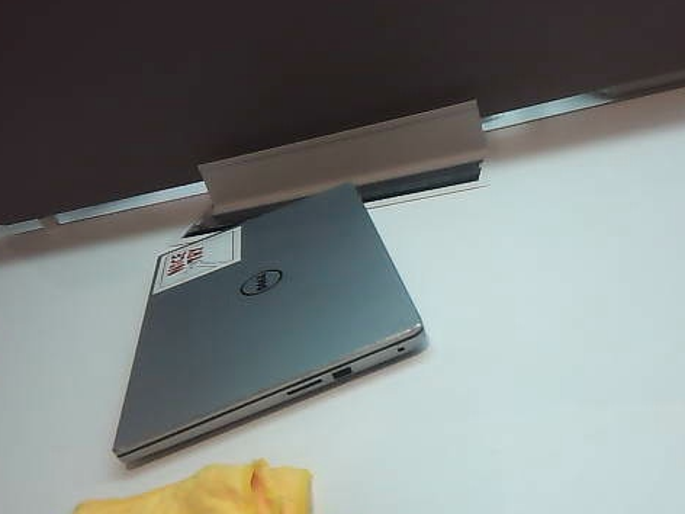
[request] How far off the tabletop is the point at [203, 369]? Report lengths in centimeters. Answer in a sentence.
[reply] Measured up from the tabletop, the point at [203, 369] is at 2.0 centimeters.
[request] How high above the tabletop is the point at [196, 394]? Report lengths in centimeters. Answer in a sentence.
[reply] Relative to the tabletop, the height of the point at [196, 394] is 2.0 centimeters.
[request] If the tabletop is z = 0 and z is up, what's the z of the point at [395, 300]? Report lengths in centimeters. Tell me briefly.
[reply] The point at [395, 300] is 2.0 centimeters above the tabletop.
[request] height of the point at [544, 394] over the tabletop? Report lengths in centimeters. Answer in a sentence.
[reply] Measured up from the tabletop, the point at [544, 394] is at 0.0 centimeters.
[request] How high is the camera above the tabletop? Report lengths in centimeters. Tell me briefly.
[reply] The camera is 27.7 centimeters above the tabletop.
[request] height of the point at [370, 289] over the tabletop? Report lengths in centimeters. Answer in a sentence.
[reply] Relative to the tabletop, the height of the point at [370, 289] is 2.1 centimeters.
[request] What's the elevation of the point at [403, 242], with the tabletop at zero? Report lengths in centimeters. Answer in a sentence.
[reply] Relative to the tabletop, the height of the point at [403, 242] is 0.0 centimeters.
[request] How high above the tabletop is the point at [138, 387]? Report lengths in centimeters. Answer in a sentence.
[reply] Relative to the tabletop, the height of the point at [138, 387] is 2.0 centimeters.
